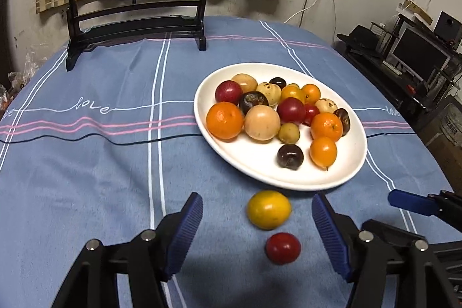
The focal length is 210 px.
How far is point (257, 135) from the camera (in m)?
0.246
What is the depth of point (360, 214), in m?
0.222
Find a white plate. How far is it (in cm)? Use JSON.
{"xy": [253, 158], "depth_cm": 24.4}
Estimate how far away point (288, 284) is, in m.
0.155
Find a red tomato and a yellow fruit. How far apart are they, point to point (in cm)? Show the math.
Red tomato: at (283, 247), depth: about 16.1 cm
Yellow fruit: at (268, 208), depth: about 17.7 cm
Gap across the image: about 3.5 cm
Depth gap = 17.7 - 16.1 = 1.6 cm
Straight-line distance = sqrt(gap across the image^2 + depth gap^2) = sqrt(3.5^2 + 1.6^2) = 3.8 cm
